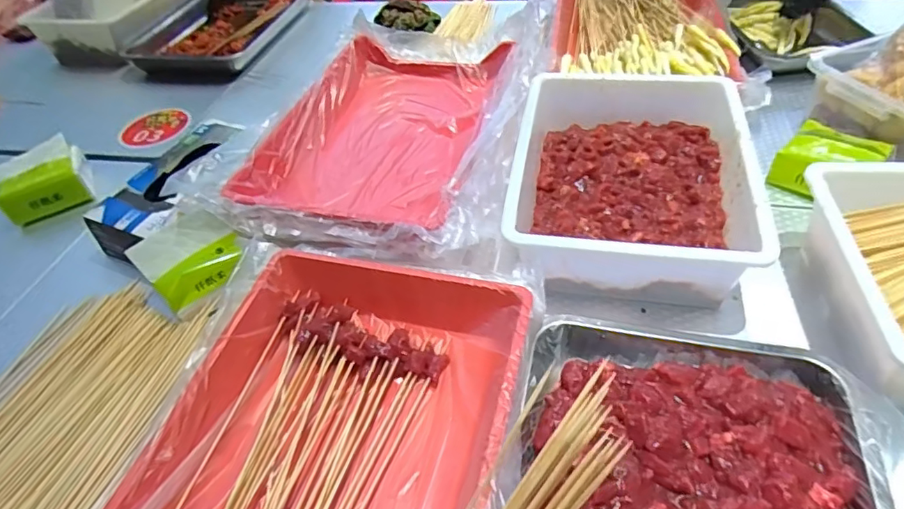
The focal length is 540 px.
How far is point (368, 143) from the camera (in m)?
0.669
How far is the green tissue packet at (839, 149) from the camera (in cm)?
63.1
